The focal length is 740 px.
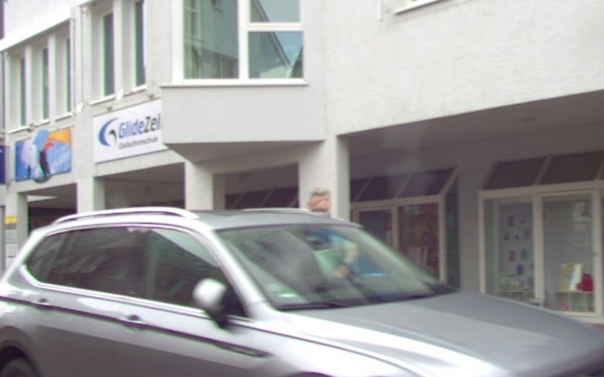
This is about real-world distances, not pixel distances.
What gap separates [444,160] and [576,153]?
95.5 inches

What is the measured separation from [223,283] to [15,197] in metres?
17.3

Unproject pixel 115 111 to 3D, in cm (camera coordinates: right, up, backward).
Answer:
(-375, 150, -1557)

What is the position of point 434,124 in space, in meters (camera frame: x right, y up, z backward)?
(1.83, 0.85, -9.99)

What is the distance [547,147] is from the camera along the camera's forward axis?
37.5 feet

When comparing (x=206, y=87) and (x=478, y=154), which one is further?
(x=478, y=154)

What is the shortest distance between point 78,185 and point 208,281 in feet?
45.6

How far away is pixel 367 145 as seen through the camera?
11951 mm

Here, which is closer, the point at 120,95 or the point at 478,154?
the point at 478,154

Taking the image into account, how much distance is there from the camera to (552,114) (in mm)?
9436

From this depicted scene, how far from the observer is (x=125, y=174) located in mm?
15289

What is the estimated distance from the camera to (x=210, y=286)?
350 centimetres

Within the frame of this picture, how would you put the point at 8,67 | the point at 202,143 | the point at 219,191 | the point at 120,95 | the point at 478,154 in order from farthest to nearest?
the point at 8,67 > the point at 120,95 > the point at 219,191 > the point at 478,154 > the point at 202,143

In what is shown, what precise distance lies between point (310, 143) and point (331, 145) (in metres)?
0.34

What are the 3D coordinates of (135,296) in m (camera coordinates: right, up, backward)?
(-0.93, -0.59, -4.24)

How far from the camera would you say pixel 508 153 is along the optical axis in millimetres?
11931

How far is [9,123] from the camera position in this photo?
20.0 meters

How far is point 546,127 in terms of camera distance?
1036 cm

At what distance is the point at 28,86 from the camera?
1923cm

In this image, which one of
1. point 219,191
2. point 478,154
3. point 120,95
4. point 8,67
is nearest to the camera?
point 478,154

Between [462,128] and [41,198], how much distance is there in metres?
13.4

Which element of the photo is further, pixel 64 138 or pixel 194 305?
pixel 64 138

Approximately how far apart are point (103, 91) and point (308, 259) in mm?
12273
